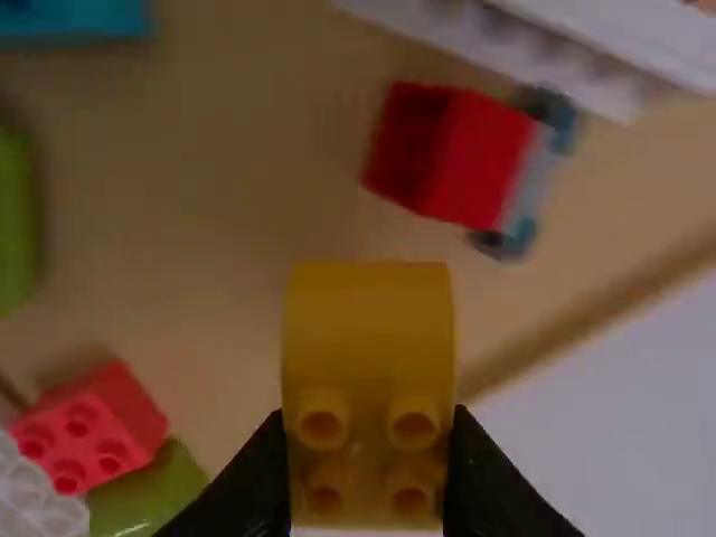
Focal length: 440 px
Q: Can you tell if the yellow block @ column 367, row 336 is more than 0.035 m away from the camera?
A: yes
Q: Of point column 257, row 418 and point column 35, row 34, which has the smaller depth?
A: point column 35, row 34
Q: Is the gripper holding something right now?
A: Yes, it is holding a yellow block between its dark fingers.
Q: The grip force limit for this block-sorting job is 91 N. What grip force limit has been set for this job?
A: 91 N
Q: Given point column 392, row 147 and point column 415, row 257, return the one closer to the camera.
A: point column 392, row 147
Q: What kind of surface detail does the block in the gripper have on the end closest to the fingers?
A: It has four round, hollow studs arranged in two rows of two.
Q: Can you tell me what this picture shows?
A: A gripper with dark fingers holds a yellow toy block above a tan surface scattered with red, green, blue and white toy pieces.
